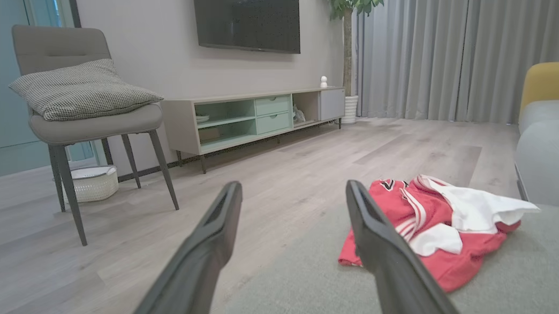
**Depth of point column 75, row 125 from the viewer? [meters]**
~1.015 meters

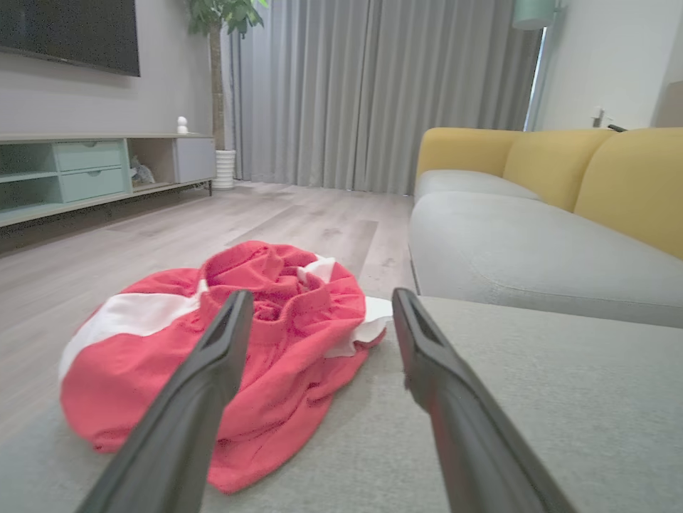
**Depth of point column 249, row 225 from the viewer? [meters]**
~2.126 meters

